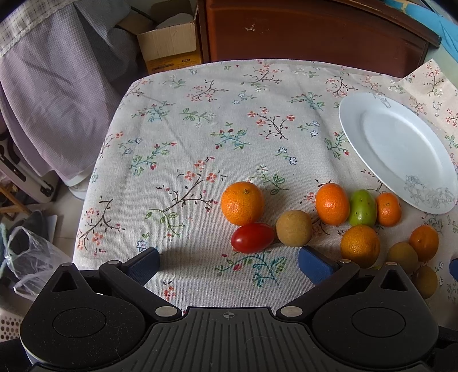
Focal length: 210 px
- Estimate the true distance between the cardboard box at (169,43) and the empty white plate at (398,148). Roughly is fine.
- ~45 centimetres.
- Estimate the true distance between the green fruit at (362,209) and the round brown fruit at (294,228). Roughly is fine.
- ~6 centimetres.
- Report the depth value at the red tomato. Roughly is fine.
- ~14 centimetres.
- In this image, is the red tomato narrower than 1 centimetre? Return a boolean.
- False
